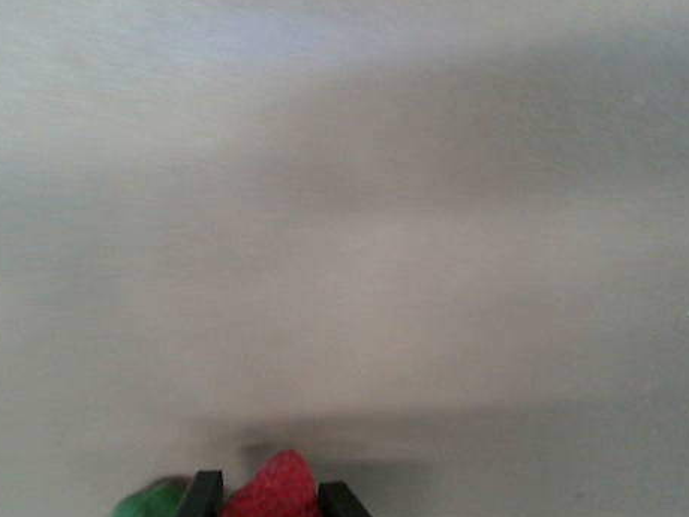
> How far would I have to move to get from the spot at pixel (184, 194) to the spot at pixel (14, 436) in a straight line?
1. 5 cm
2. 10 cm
2. 10 cm
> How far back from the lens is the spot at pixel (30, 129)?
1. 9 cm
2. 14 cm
2. 14 cm
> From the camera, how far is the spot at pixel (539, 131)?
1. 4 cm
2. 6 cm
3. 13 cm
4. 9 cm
3. 13 cm
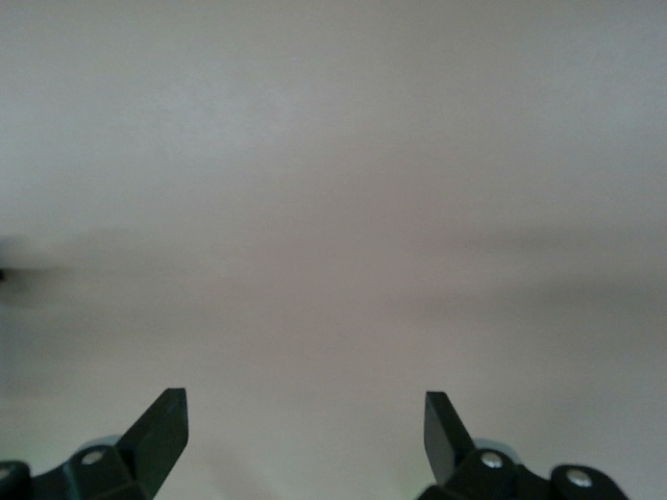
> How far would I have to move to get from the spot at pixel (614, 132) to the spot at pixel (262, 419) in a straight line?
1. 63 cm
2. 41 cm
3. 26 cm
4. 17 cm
1. 63 cm
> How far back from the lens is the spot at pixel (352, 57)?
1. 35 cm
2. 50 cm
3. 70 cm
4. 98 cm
2. 50 cm
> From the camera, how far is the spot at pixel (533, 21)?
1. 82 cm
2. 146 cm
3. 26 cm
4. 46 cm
4. 46 cm
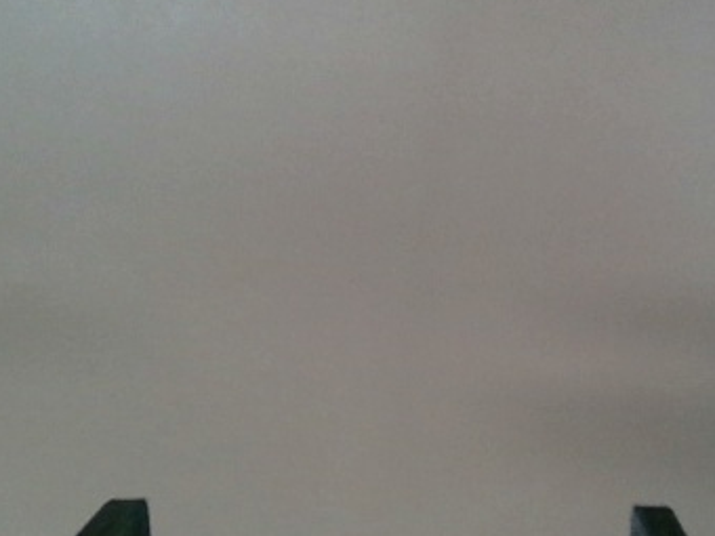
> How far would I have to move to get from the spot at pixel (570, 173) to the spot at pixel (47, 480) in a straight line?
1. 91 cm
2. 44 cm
2. 44 cm
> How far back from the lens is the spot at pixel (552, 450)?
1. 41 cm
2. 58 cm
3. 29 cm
2. 58 cm
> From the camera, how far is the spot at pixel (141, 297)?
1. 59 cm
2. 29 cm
1. 59 cm
